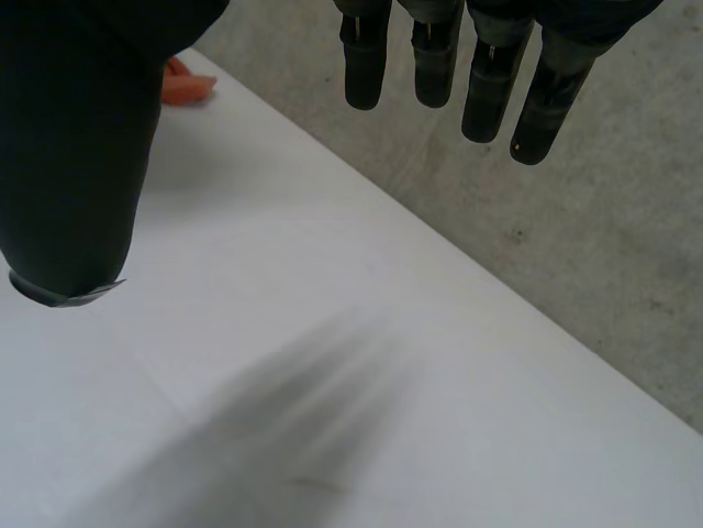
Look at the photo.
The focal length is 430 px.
**Depth-wise, how much farther is the spot at pixel (281, 312) than the spot at pixel (137, 331)?**
8.3 centimeters

**how far away is the orange cloth at (187, 78) from the camera in this shot**
59.1 centimeters

**Could you estimate how far the spot at pixel (297, 435) is from the camera?**
27.9 centimeters

**depth of the spot at pixel (419, 260)**
58.7 centimeters

